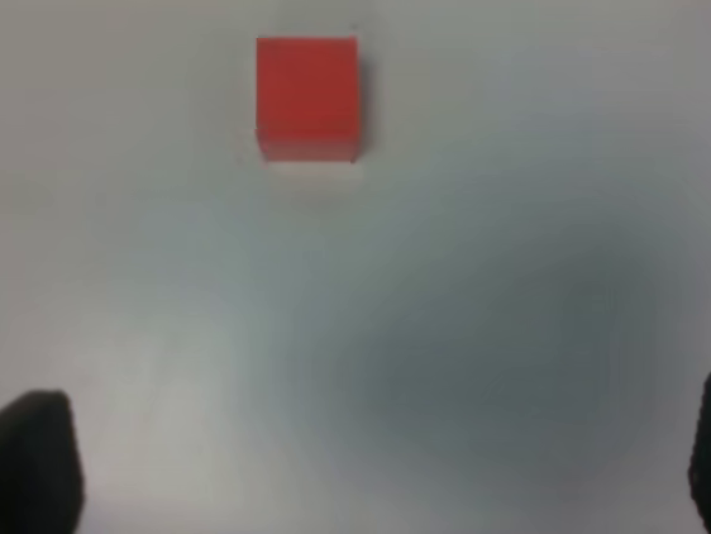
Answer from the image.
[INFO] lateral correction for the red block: left: 2cm
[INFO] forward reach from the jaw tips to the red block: 17cm
